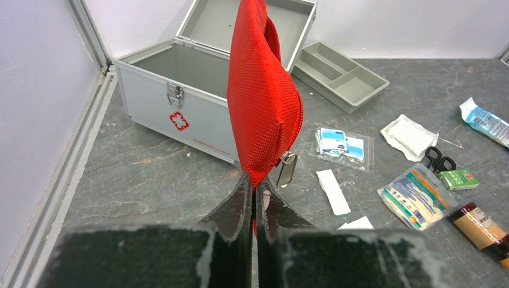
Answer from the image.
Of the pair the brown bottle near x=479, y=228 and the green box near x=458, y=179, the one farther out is the green box.
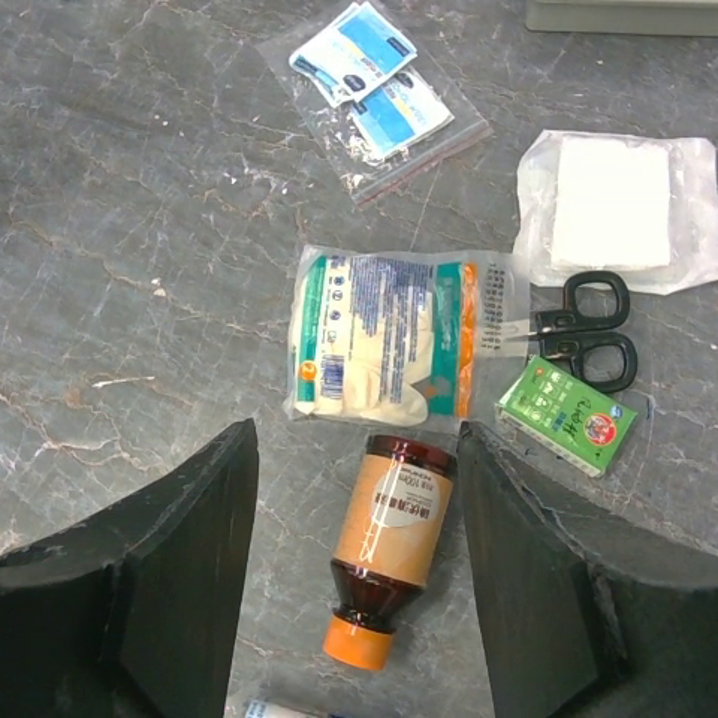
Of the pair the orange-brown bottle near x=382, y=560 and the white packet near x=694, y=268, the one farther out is the white packet.
